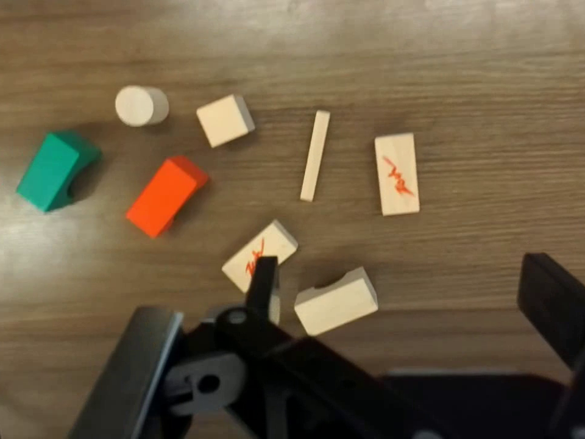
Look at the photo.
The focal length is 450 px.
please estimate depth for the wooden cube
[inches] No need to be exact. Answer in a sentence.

Along the camera's viewing axis, the wooden cube is 13 inches out.

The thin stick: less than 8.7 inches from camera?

No.

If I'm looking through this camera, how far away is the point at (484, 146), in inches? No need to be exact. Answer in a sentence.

Seen from the camera, the point at (484, 146) lies at a depth of 13 inches.

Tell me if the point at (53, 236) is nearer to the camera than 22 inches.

Yes.

